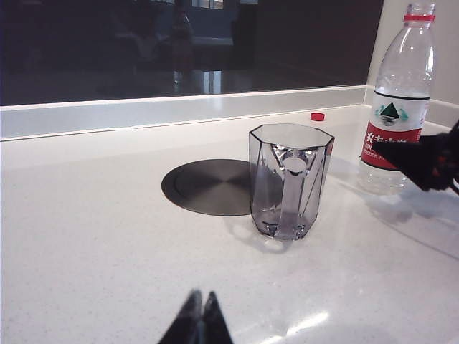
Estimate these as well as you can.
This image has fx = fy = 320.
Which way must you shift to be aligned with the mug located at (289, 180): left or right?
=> Right
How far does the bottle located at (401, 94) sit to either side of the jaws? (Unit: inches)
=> 7.6 in right
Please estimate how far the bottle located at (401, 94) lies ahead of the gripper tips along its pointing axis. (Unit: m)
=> 0.300 m
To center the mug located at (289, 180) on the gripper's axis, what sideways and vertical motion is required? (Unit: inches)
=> 2.2 in right, 2.8 in down
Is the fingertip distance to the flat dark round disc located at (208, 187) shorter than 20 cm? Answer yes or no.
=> No
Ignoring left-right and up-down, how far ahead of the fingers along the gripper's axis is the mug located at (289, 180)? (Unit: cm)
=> 19.5 cm
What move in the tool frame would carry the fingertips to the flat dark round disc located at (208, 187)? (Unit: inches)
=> 1.2 in left, 5.8 in down, 12.0 in forward
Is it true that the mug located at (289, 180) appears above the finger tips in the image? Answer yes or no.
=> Yes
